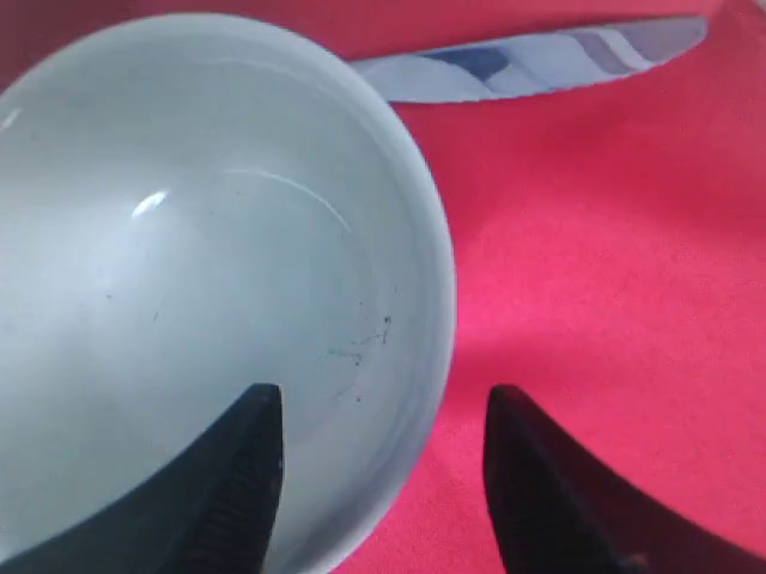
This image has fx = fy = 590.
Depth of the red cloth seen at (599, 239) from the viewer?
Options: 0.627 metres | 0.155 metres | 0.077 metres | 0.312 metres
0.155 metres

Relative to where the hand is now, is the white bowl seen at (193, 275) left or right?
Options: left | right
left

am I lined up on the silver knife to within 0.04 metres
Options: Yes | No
No

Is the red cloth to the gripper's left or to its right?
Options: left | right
right

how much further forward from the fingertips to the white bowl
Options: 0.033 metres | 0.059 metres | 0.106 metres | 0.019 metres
0.059 metres

